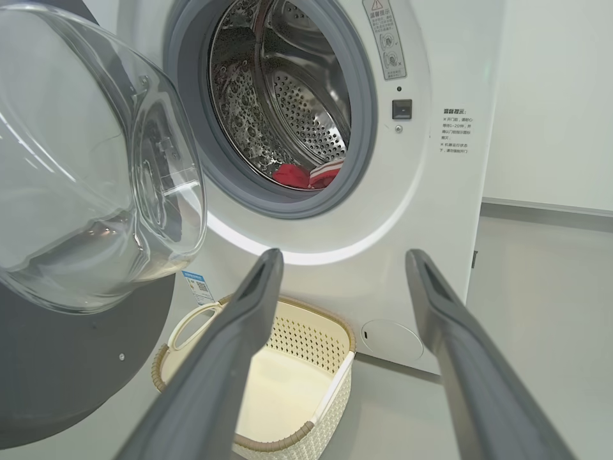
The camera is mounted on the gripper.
What's the straight distance from the spot at [135, 294] over to the spot at [307, 283]? (in cm) approximately 25.8 cm
Work out how far the spot at [398, 411] is from the camera's viewpoint. (in cm) approximately 48.8 cm
At what distance from the camera does the spot at [135, 294] appear? (in cm) approximately 34.1 cm
depth of the spot at [479, 138]
(in cm) approximately 30.8 cm
